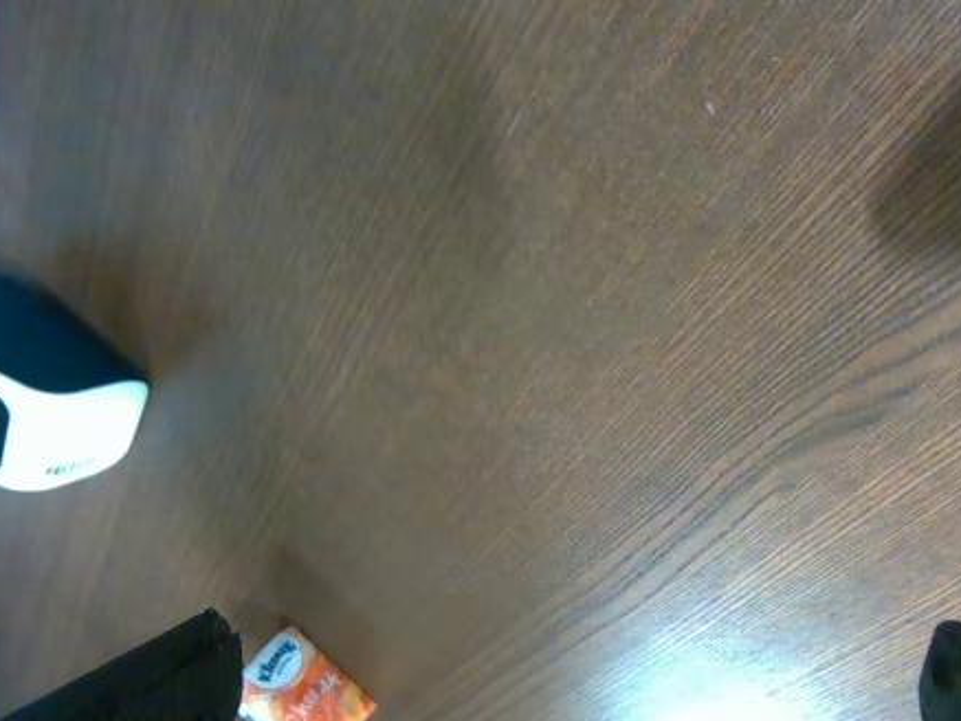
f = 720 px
Say how far the tool tip is from the small orange box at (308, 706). Reply in plain English.
=> The small orange box is located 15.9 inches from the end effector's fingertips.
